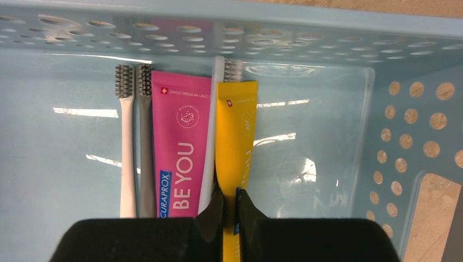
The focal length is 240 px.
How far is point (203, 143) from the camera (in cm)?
14.1
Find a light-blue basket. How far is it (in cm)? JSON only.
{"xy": [327, 136], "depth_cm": 16.9}
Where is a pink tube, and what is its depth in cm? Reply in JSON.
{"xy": [183, 147], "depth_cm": 13.9}
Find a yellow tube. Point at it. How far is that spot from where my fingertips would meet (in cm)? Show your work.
Where the fingertips would meet: at (231, 192), depth ≈ 14.6 cm
Yellow tube: at (236, 136), depth ≈ 12.3 cm
Forward = object depth − fingertip depth = 12.3 − 14.6 = -2.3 cm
Right of the fingertips ≈ 0.3 cm
Down from the fingertips ≈ -3.5 cm
Distance = √(forward² + right² + down²) = √((-2.3)² + 0.3² + (-3.5)²) = 4.2 cm
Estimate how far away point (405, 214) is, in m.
0.136
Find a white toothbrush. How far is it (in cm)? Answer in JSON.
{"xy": [127, 153], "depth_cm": 15.6}
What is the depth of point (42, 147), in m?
0.154
